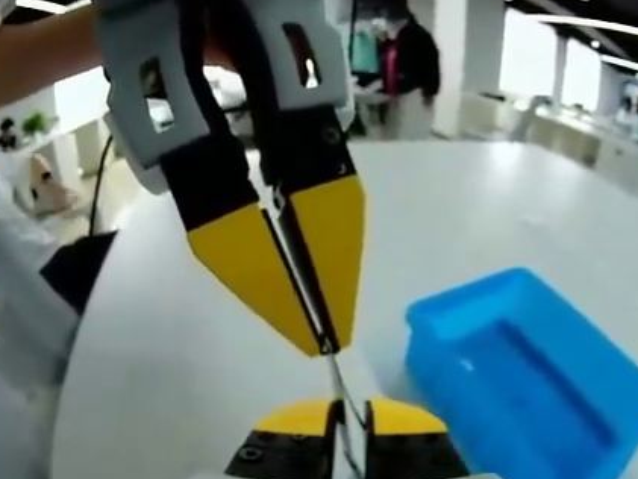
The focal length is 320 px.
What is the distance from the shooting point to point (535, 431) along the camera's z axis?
0.157m

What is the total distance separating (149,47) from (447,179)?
572mm

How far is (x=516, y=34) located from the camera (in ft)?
8.851

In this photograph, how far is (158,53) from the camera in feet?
0.261

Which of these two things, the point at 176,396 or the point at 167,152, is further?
the point at 176,396

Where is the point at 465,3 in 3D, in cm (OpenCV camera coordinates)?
(139.2, -236.3, 230.4)

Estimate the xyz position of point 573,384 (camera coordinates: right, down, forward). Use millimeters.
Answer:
(195, 115, 173)

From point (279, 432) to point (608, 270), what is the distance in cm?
46.2

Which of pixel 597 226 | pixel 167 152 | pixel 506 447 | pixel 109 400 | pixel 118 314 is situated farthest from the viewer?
pixel 597 226

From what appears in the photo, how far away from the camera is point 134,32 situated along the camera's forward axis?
0.075 m

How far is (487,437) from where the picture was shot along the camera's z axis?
0.139 meters

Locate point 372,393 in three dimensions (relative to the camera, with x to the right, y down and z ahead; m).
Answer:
(0.035, 0.108, 0.206)

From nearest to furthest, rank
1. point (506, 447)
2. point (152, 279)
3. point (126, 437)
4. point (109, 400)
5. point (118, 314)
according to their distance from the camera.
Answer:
1. point (506, 447)
2. point (126, 437)
3. point (109, 400)
4. point (118, 314)
5. point (152, 279)

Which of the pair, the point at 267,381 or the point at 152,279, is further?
the point at 152,279

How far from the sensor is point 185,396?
0.660ft

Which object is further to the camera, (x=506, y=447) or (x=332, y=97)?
(x=506, y=447)

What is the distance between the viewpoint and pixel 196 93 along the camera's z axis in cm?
8.6

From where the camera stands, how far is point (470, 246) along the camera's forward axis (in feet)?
1.202

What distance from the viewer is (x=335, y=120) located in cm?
9.2

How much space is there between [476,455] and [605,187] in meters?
0.857

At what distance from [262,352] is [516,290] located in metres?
0.217

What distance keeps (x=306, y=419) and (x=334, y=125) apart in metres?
0.091

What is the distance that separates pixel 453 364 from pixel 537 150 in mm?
984
